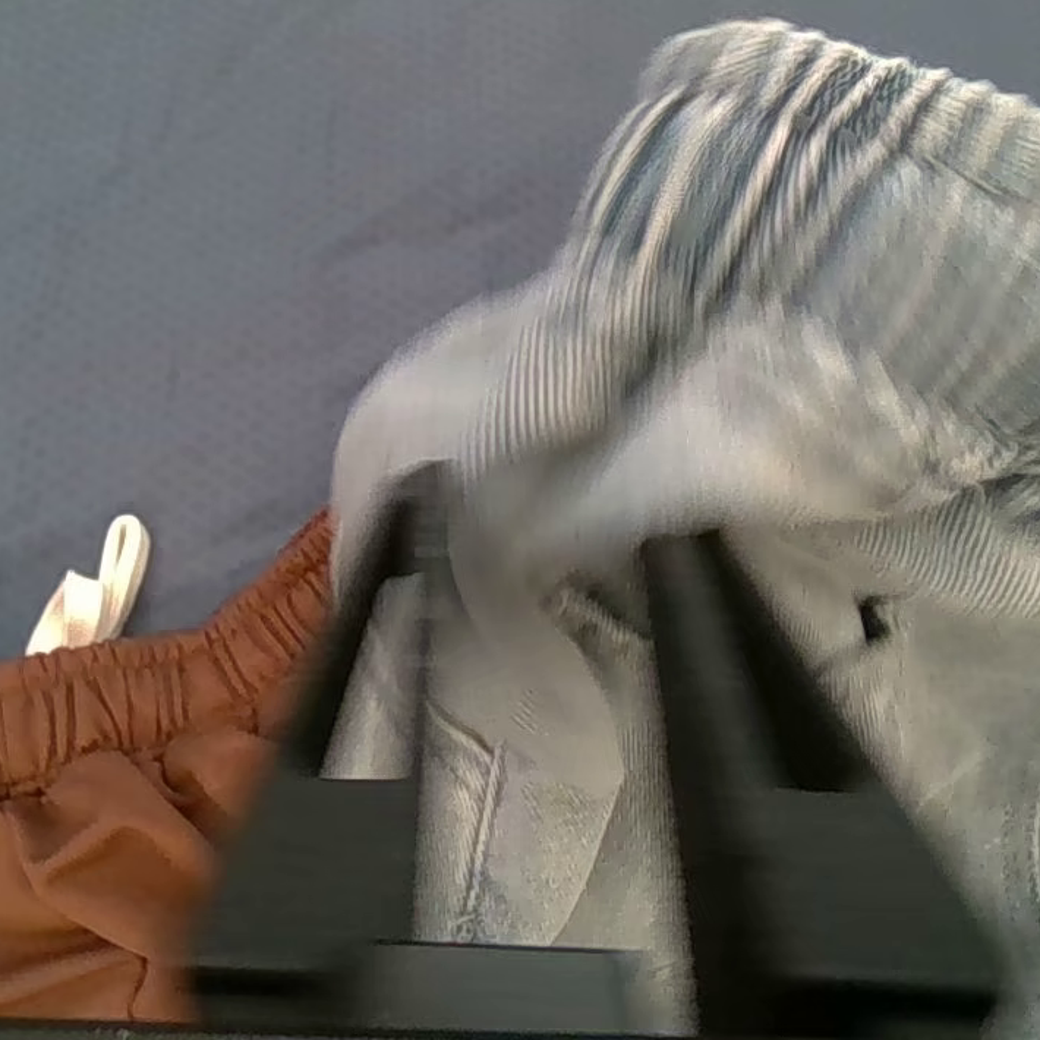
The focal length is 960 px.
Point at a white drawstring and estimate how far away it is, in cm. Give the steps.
Location: (95, 593)
Edges: (63, 574), (129, 613)
Span in the image = √((129 - 63)² + (613 - 574)²) = 77 px
Physical span ≈ 2.6 cm
Distance from the camera = focal length · physical span / span in the image = 960 · 2.6 / 77 = 32.4 cm
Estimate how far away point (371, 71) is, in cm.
50.2
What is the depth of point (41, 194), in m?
0.446
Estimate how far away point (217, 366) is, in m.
0.406
